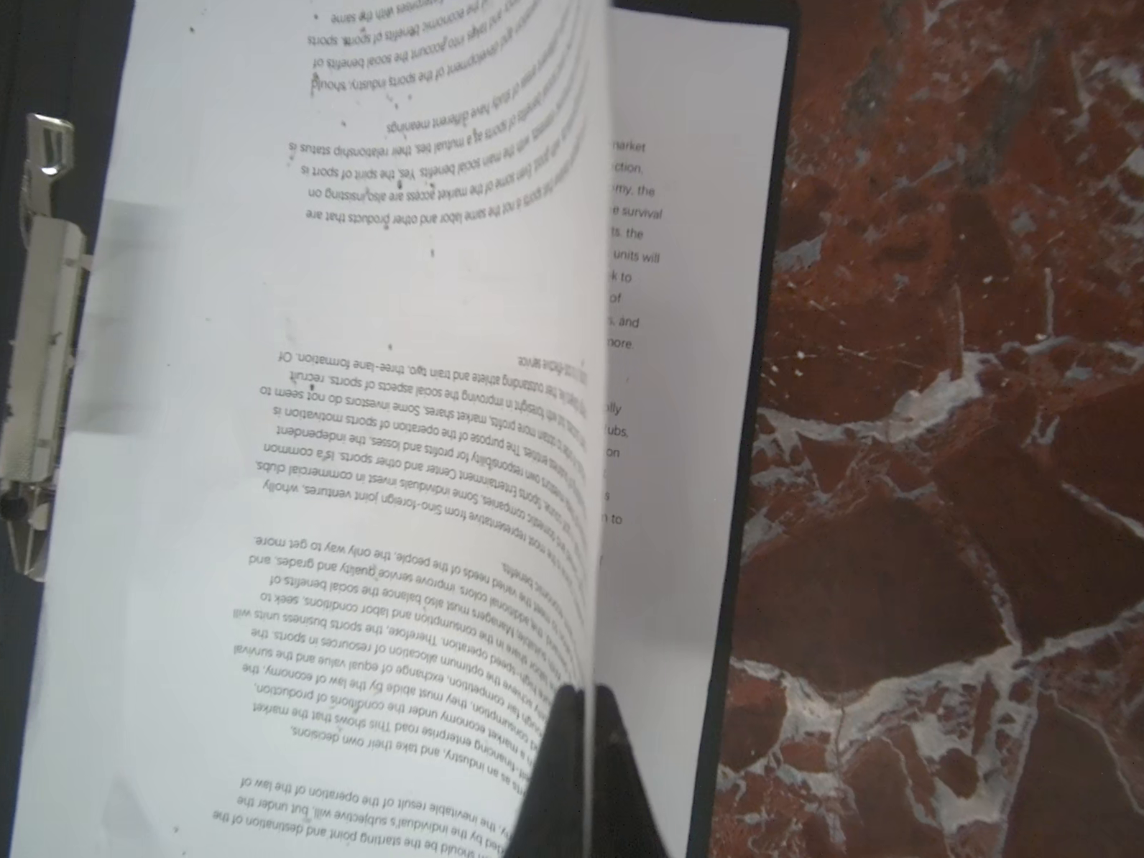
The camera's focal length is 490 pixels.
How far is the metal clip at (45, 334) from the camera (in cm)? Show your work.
Actual size ≈ 13.3 cm
Edge pixels: (24, 574), (65, 120)
Size in the image = √((65 − 24)² + (574 − 120)²) = 456 px
Depth = focal length × actual size / size in the image = 490 × 13.3 / 456 = 14.3 cm
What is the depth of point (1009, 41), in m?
0.154
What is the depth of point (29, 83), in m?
0.159
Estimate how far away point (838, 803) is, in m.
0.152
